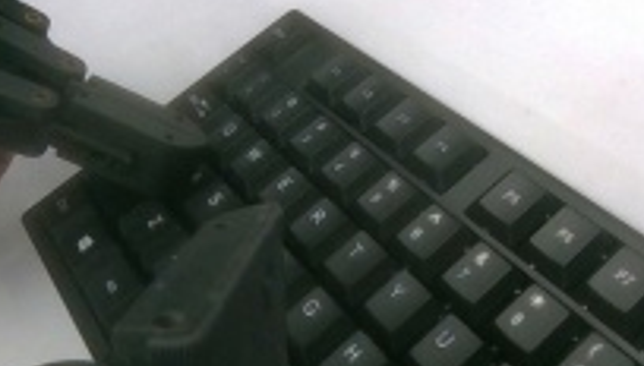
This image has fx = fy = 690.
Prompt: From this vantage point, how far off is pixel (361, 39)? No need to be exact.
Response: 0.28 meters

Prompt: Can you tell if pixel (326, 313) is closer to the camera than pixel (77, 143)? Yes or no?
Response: yes

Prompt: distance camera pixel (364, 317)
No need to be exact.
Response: 0.18 meters

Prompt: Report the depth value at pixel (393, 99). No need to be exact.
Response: 0.22 meters

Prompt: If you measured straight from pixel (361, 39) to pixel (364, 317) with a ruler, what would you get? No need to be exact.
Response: 0.14 meters

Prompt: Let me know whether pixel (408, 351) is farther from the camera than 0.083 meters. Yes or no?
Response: yes

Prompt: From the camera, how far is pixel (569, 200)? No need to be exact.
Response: 0.17 meters

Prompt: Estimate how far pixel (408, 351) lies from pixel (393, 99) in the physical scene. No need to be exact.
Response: 0.09 meters

